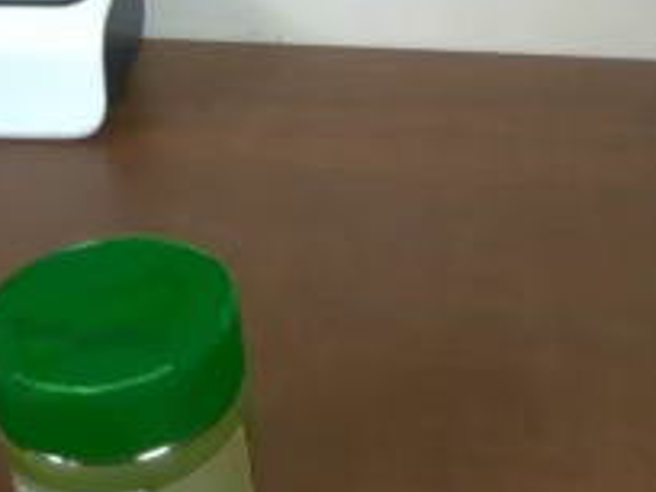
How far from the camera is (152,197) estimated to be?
489 mm

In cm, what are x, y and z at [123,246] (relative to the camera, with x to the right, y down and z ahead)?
(-5.7, 0.0, 29.7)

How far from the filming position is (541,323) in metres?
0.399

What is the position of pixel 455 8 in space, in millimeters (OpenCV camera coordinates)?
(76, -142, 609)

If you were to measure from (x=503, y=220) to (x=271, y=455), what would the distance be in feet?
0.558

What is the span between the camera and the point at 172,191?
1.622ft

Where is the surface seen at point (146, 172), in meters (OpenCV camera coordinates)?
(-0.087, -0.036, 0.510)

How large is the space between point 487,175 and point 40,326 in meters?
0.277

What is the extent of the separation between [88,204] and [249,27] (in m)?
0.201

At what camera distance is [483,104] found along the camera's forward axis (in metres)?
0.562

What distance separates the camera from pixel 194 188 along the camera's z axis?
0.497 meters

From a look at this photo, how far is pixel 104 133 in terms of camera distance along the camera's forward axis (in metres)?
0.544

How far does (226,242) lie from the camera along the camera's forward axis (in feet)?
1.493

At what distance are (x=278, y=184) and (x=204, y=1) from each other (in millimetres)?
192

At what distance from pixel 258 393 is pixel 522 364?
0.095m

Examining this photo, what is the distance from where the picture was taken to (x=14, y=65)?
51.5cm

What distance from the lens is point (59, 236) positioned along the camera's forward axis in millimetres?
465
